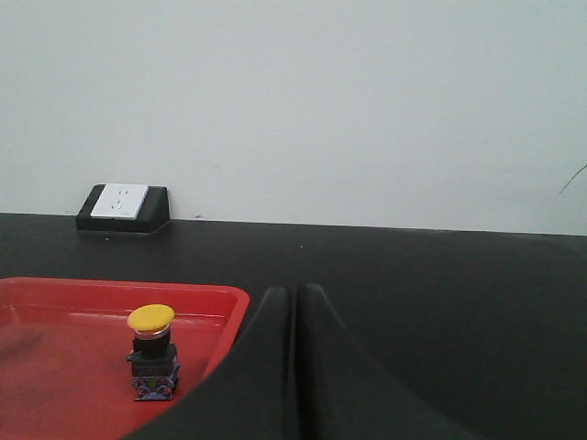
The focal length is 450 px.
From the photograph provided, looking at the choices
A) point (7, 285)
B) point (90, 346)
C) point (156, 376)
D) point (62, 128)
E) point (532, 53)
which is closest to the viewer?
point (156, 376)

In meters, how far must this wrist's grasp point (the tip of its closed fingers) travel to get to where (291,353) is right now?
0.151

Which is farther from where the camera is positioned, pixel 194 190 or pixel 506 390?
pixel 194 190

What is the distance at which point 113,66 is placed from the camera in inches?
33.54

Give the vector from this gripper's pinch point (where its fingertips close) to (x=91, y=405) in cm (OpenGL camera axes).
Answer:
(-17.5, -14.3, -27.5)

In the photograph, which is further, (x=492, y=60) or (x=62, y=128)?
(x=62, y=128)

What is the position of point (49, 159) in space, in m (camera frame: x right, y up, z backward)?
(-0.493, 0.095, -0.921)

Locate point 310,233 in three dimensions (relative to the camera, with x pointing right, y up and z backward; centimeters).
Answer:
(3.2, -5.1, -84.1)

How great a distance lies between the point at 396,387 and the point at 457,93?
809 millimetres

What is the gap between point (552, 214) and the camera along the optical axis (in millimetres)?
849

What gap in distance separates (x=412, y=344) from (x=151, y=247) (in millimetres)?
466

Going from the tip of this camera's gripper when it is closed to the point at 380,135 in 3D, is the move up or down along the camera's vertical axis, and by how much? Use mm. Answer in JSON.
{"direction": "up", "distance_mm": 161}

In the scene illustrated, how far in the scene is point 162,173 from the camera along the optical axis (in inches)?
35.59

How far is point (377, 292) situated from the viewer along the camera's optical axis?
2.002 ft

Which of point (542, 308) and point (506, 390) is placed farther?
point (542, 308)

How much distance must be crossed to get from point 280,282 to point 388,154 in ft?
1.155

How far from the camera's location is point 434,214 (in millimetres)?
869

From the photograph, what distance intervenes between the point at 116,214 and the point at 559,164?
81.0 centimetres

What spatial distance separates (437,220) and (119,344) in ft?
2.009

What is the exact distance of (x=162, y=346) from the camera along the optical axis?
392 mm

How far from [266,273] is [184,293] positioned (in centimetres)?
15.3

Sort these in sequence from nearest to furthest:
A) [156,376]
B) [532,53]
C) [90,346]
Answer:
1. [156,376]
2. [90,346]
3. [532,53]

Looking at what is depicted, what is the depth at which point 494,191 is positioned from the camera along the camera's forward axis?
0.847m

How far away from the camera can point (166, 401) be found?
40.2 centimetres

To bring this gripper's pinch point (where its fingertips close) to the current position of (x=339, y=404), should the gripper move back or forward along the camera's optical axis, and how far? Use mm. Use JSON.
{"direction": "back", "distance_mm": 53}

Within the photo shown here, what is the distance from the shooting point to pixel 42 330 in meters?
0.511

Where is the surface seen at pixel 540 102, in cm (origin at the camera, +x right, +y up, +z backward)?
(42.8, 18.0, -79.2)
